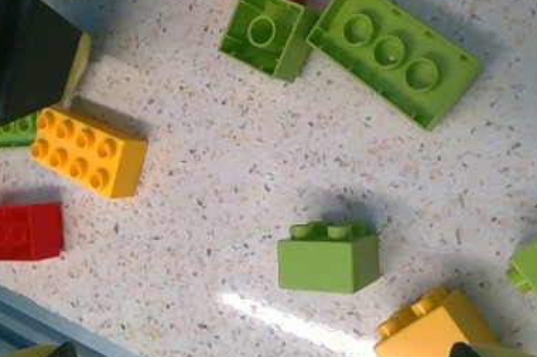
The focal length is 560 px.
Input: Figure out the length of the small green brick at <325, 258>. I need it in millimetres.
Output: 40 millimetres
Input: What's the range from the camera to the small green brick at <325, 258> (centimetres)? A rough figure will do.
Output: 21 centimetres
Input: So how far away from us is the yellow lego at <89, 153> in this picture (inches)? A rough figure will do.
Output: 11 inches
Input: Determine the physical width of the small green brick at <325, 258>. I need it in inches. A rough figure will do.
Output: 1 inch
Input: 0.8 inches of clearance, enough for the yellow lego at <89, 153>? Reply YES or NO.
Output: NO
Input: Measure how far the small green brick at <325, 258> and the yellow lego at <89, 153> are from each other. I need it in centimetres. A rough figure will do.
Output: 14 centimetres
